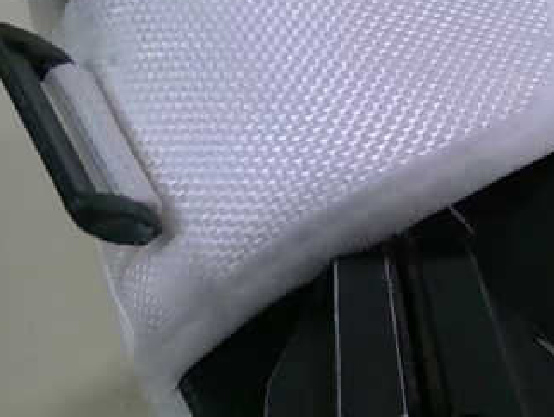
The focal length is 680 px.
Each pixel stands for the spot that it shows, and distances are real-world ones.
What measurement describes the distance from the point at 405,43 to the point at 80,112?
0.150ft

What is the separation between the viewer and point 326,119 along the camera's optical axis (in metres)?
0.085

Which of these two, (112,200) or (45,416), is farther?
(45,416)

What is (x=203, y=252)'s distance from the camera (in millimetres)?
86

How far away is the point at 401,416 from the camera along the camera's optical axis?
0.059 metres

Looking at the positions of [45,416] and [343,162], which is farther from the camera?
[45,416]

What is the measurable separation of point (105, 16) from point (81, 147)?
23mm

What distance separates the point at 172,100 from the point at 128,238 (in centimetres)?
2.0

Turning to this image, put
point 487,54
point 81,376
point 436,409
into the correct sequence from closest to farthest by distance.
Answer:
point 436,409 → point 487,54 → point 81,376

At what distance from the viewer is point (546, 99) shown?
87 mm

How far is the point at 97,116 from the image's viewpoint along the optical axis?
96mm

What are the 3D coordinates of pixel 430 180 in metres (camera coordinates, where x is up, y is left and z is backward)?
(0.003, -0.019, -0.081)

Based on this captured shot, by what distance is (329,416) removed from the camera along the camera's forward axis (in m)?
0.063

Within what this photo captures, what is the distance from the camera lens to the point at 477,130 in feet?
0.275

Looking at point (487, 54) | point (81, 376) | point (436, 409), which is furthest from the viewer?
point (81, 376)

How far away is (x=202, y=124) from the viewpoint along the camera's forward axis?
0.091 m

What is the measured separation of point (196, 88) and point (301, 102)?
1.6 centimetres

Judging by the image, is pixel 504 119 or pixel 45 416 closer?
pixel 504 119

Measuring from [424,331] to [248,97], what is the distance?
0.126 ft

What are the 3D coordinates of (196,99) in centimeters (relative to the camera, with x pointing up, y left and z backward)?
(1.5, 1.1, -9.2)

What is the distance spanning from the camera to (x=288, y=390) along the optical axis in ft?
0.224

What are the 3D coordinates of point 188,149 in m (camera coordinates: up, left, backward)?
(0.008, 0.011, -0.091)
